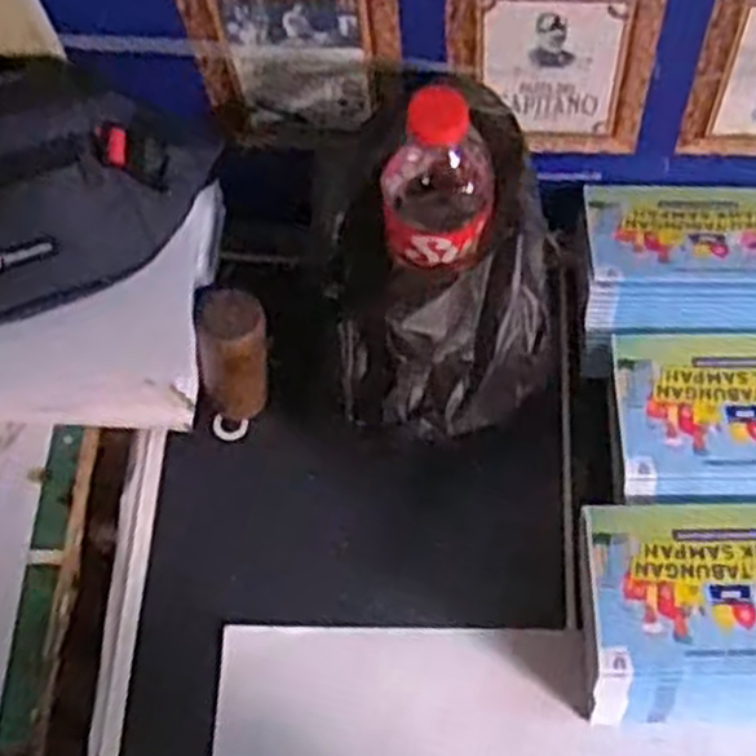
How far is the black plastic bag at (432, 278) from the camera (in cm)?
60.9
